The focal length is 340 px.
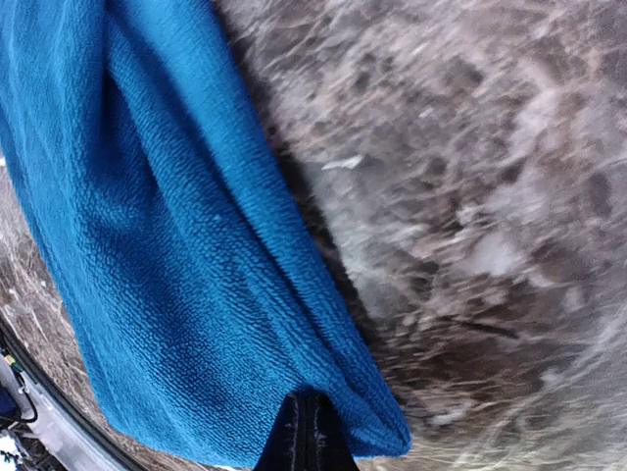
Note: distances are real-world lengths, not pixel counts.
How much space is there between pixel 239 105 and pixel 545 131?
6.7 centimetres

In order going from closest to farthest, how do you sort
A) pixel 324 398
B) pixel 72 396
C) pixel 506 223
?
pixel 506 223 < pixel 324 398 < pixel 72 396

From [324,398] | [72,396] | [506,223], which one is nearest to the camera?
[506,223]

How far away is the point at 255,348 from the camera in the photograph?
0.084 m

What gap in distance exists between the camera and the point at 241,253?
0.078 metres

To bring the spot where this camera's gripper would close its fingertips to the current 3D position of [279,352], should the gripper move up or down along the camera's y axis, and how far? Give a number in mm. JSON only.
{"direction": "up", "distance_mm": 22}

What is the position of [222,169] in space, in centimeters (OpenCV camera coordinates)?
(-1.9, -1.6, 7.8)

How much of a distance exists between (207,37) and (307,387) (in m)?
0.093

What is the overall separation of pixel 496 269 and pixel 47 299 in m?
0.237

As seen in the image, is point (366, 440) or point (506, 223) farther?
point (366, 440)

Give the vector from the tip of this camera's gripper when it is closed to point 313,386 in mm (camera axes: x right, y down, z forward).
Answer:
(2, -13, -12)

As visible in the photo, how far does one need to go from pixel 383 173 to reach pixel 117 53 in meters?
0.081

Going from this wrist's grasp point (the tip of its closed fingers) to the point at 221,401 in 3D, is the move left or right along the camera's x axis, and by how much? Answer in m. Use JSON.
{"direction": "left", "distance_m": 0.025}

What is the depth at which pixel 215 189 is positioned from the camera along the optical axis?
0.256 ft

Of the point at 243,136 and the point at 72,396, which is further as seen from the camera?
the point at 72,396

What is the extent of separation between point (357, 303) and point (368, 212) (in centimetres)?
2.4

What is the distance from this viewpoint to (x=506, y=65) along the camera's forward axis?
53 millimetres

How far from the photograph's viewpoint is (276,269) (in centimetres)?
7.9

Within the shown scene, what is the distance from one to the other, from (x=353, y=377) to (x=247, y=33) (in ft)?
0.297

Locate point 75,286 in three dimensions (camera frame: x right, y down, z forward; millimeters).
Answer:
(-103, 22, 126)

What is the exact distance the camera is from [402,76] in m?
0.062

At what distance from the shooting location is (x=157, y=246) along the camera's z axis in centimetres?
8.7

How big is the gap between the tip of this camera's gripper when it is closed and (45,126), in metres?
0.144

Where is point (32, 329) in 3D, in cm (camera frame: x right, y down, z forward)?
(-23.0, 7.9, 21.3)

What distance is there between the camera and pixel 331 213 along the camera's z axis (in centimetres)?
7.8

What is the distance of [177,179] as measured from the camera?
7.7cm
